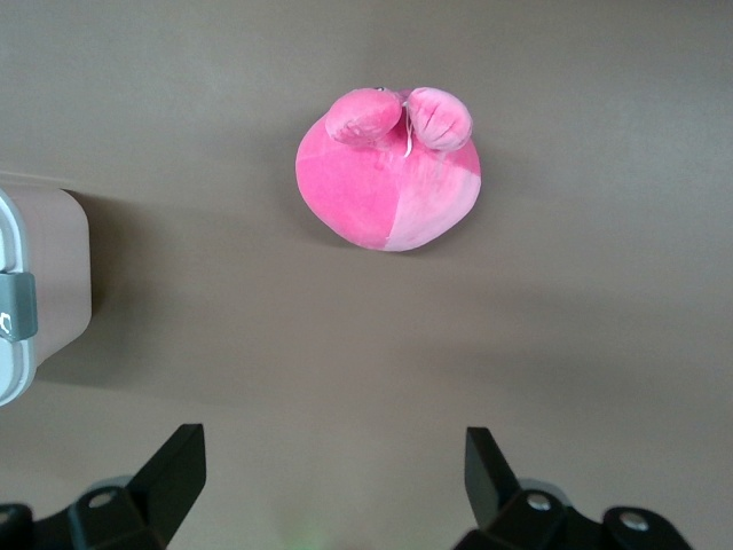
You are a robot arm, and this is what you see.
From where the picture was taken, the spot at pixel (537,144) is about 0.502 metres away.
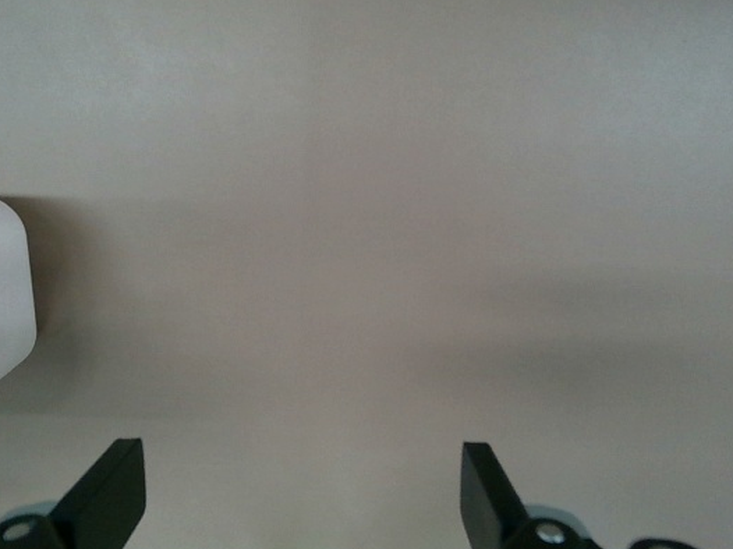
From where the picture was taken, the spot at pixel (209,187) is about 0.575 metres away.
